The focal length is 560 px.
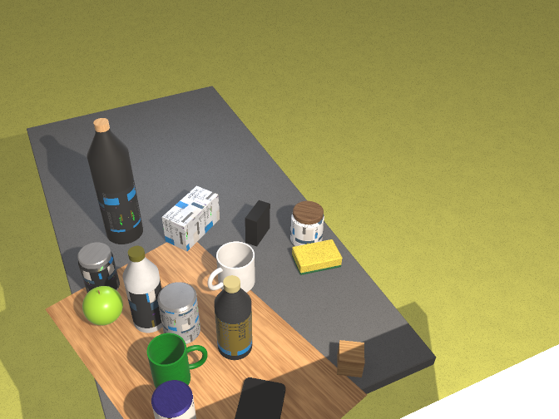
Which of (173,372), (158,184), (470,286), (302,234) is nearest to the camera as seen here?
(173,372)

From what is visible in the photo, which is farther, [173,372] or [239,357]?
[239,357]

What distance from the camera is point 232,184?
1.49 meters

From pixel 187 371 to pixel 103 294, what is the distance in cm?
23.7

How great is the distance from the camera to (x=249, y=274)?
1.18 metres

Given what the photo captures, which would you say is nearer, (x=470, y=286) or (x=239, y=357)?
(x=239, y=357)

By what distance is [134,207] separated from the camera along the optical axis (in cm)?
126.5

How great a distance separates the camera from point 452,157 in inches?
106.68

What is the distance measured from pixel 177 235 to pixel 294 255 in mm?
271

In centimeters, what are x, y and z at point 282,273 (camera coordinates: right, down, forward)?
(0.6, 14.2, 125.1)

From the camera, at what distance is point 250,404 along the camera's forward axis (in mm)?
999

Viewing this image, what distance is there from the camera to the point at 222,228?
4.451 ft

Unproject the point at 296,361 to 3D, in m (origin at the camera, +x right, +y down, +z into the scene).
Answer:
(0.032, 0.291, 1.079)

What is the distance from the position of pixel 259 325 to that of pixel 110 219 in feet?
1.38

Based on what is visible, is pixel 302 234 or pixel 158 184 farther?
pixel 158 184

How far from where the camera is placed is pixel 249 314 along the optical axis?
1.02 metres

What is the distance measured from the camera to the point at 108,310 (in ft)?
3.57

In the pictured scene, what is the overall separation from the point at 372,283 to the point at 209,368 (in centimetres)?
40.4

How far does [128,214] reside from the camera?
1257mm

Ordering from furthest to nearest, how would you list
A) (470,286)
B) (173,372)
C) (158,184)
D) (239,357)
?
(470,286) > (158,184) > (239,357) > (173,372)

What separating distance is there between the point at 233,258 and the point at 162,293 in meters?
0.22

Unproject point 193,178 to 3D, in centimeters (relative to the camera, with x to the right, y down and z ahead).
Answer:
(-23.2, -8.4, 150.2)

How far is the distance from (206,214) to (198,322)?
30.4cm
